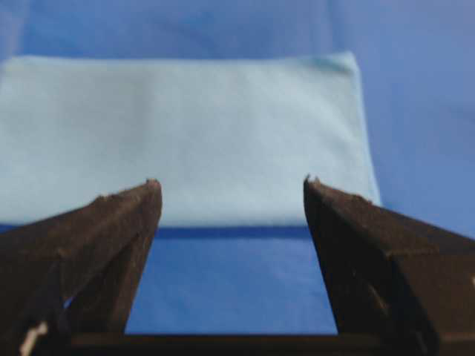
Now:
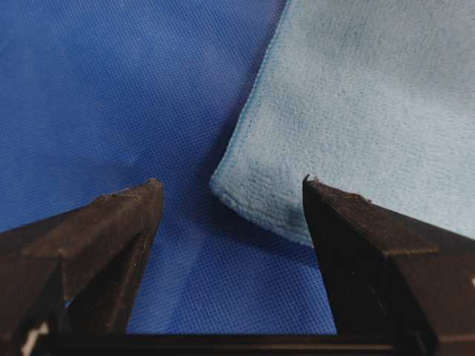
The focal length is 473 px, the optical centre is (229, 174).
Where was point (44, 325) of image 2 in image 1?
on the gripper
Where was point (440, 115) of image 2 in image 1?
[57, 154]
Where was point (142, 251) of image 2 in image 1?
on the gripper
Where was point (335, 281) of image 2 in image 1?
on the gripper
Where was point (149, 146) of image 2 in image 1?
out of view
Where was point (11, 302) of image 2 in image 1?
on the gripper
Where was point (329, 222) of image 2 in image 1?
on the gripper
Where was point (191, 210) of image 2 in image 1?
out of view
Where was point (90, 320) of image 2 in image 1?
on the gripper
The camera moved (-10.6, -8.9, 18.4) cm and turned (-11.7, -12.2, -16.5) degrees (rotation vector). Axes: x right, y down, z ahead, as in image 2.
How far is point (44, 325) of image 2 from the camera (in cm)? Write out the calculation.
Same point in image 1: it moves with the camera, so can't triangulate
Estimated depth: about 8.7 cm
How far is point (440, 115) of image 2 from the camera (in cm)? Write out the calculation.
Same point in image 1: (57, 154)
Lens distortion: small
Corrected for the turn = (57, 154) rotated by (11.7, 12.2, 16.5) degrees = (185, 26)
Parallax in x = 185 - 440 = -255 px
Pixels from centre = 185 - 229 = -44 px
Depth = (focal length * move right - pixels from centre * move ahead) / parallax = (473 * (-10.6) - (-44) * 18.4) / (-255) = (-5013.8 - (-809.6)) / (-255) = -4204.2 / (-255) = 16.5 cm
